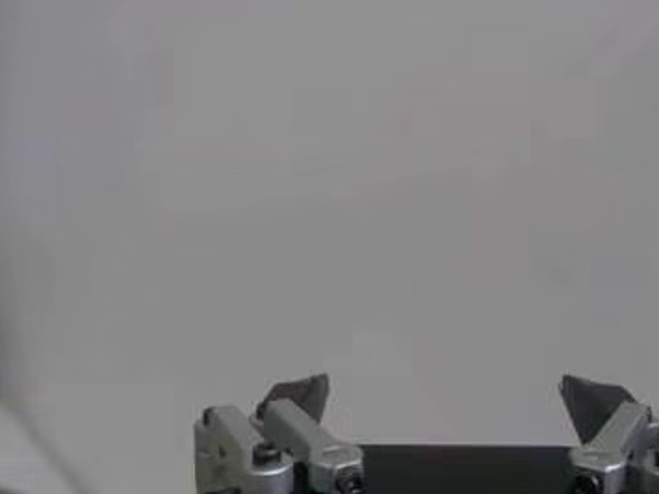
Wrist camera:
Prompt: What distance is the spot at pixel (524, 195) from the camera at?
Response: 42 centimeters

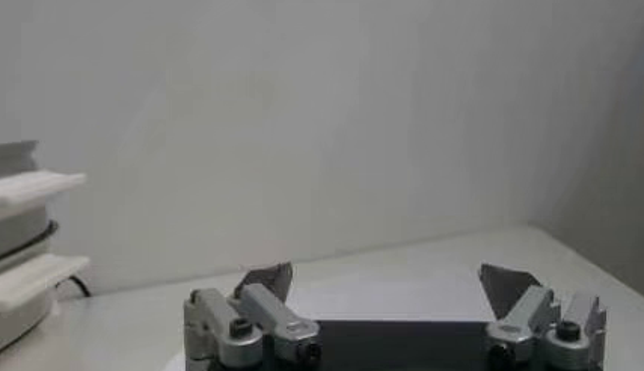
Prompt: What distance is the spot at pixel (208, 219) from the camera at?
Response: 71 centimeters

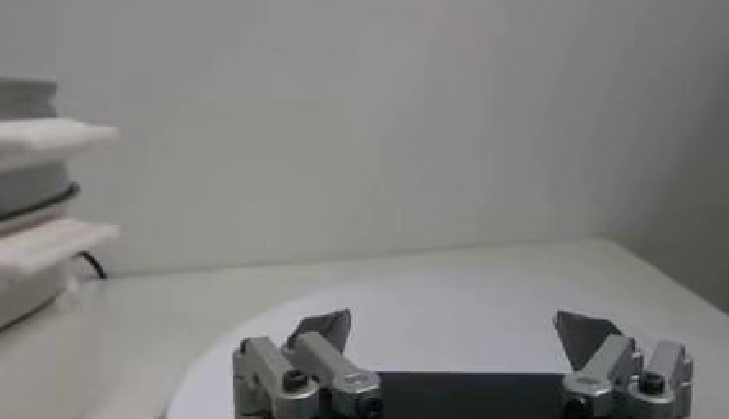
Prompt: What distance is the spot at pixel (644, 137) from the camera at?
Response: 64 centimeters

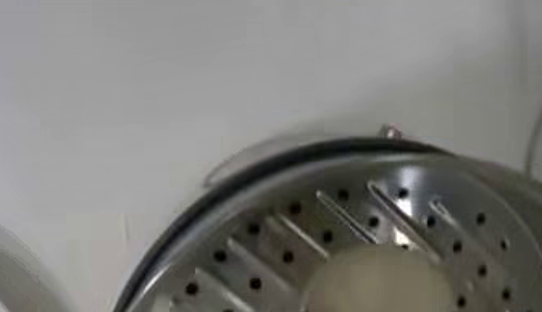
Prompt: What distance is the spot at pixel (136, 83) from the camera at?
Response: 42 centimeters

